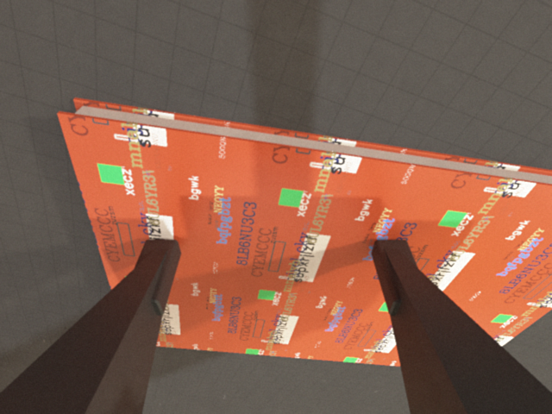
Say the depth of the book at pixel [305, 229].
0.103 metres
Give me the range from the camera to point [152, 10].
0.071 metres
Camera-to-point [221, 13] range?
0.071 metres
